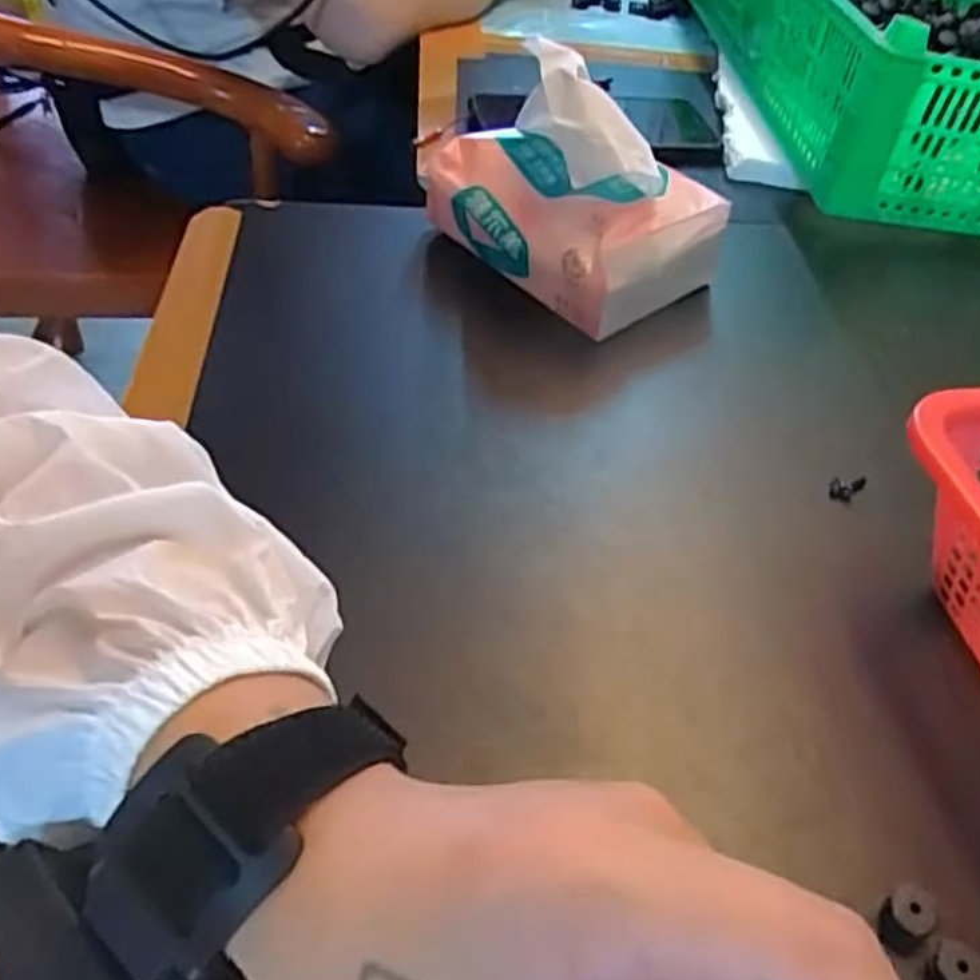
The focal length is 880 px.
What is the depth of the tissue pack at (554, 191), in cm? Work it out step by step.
Edges: (444, 131), (639, 322)
Actual size ≈ 14.2 cm
Size in pixels = √((639 - 444)² + (322 - 131)²) = 273 px
Depth = focal length × actual size / size in pixels = 880 × 14.2 / 273 = 45.8 cm
